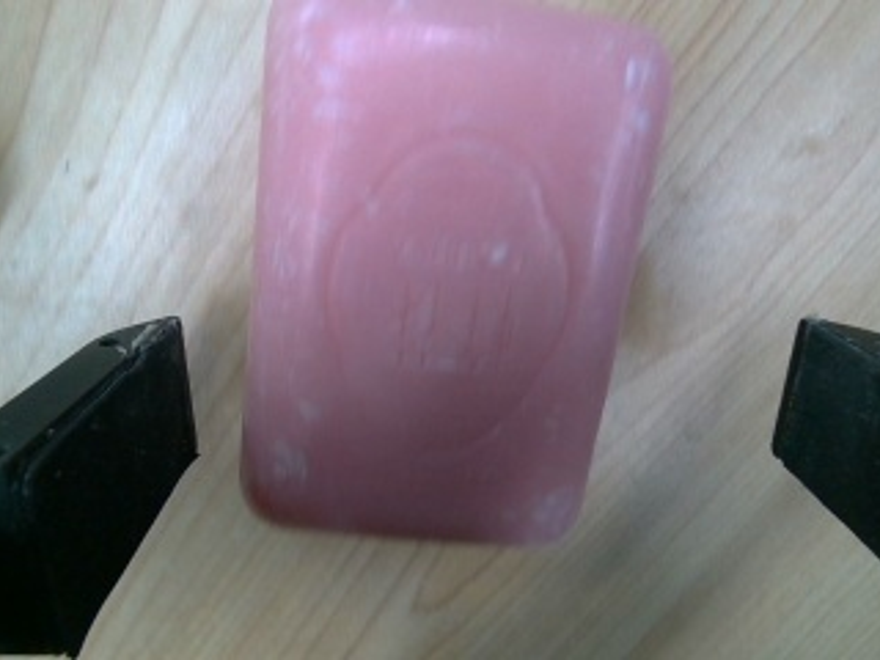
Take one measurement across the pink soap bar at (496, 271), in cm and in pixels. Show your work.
Physical size ≈ 5.2 cm
Endpoints: (255, 256), (631, 280)
Apparent size = √((631 − 255)² + (280 − 256)²) = 377 px
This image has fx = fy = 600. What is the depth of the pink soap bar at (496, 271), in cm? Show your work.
Distance = focal length × physical size ÷ apparent size = 600 × 5.2 ÷ 377 = 8.3 cm
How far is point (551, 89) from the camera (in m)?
0.07
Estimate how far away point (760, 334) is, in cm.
11.5
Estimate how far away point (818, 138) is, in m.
0.10
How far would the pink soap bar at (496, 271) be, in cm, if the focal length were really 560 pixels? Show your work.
Distance = focal length × physical size ÷ apparent size = 560 × 5.2 ÷ 377 = 7.7 cm
